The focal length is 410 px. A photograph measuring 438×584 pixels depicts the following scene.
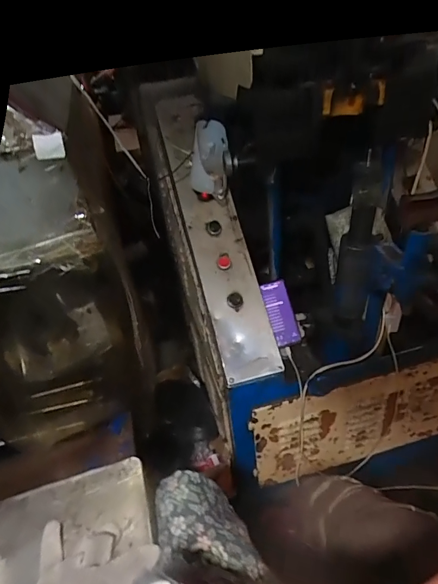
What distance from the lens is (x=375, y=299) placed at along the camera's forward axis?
895mm

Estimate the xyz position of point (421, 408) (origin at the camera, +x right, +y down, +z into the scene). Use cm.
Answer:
(52.8, 30.4, 106.6)

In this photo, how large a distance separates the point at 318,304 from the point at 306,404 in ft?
1.574

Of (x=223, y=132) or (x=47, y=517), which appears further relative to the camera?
(x=223, y=132)

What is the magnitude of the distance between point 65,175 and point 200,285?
0.488 m

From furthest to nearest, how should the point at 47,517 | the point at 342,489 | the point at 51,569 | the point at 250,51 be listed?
the point at 250,51 → the point at 342,489 → the point at 47,517 → the point at 51,569

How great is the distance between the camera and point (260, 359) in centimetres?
86.9

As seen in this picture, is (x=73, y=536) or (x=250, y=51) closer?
(x=73, y=536)

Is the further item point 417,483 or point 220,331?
point 417,483

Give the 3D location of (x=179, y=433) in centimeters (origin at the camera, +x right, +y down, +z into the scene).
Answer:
(-10.4, 36.6, 106.2)

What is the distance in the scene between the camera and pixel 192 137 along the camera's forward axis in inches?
34.73

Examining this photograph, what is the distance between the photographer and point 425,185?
114.0cm

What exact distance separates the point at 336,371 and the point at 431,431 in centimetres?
46.5

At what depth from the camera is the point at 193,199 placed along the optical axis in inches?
36.68

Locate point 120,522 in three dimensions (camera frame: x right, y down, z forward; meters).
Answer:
(-0.122, 0.288, 0.510)

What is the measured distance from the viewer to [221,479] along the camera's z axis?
40.78 inches

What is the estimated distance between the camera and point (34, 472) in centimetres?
66.8

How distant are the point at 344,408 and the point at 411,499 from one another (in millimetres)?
470

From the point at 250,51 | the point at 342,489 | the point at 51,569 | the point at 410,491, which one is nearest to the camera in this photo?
the point at 51,569

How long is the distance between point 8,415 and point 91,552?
299 mm

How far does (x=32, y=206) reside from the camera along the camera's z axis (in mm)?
472

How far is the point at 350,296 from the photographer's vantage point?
920 millimetres

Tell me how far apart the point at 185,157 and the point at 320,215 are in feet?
1.158
